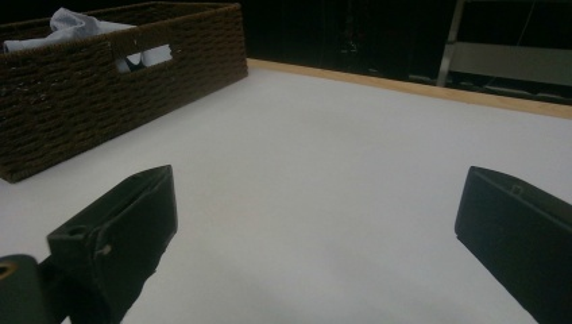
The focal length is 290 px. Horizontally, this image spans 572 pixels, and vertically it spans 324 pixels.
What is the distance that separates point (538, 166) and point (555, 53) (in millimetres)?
1446

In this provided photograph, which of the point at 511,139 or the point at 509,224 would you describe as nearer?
the point at 509,224

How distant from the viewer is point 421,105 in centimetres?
40.1

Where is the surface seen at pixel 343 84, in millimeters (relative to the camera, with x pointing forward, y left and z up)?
(484, -95, 128)

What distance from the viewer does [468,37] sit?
1517mm

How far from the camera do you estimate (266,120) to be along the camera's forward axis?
39.2cm

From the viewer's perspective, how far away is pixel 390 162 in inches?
11.77

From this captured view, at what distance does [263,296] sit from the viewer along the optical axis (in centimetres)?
19.0

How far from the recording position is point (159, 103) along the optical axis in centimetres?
41.5

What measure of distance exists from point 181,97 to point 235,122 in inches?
4.26

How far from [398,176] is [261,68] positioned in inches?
15.44

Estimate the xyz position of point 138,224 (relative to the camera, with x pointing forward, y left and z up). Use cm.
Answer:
(6.8, 3.4, -1.5)

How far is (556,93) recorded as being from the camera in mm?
1632

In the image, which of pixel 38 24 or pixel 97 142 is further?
pixel 38 24

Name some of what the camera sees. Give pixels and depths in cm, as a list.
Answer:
- basket (101, 81): 34.7 cm

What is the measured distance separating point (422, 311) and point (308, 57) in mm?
1739

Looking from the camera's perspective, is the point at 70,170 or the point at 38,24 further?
the point at 38,24

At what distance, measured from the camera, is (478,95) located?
462 millimetres
